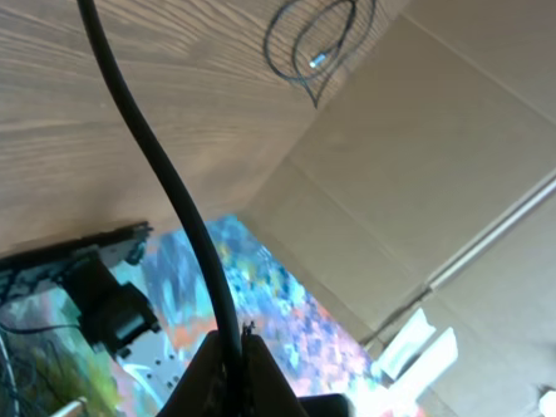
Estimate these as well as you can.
<question>How wide does the plain tan board seen at [426, 148] measure (centimeters)?</question>
<answer>about 40.0 cm</answer>
<question>In this picture, how far from the camera is the plain tan board seen at [426, 148] (centimeters)?</question>
<answer>about 83.1 cm</answer>
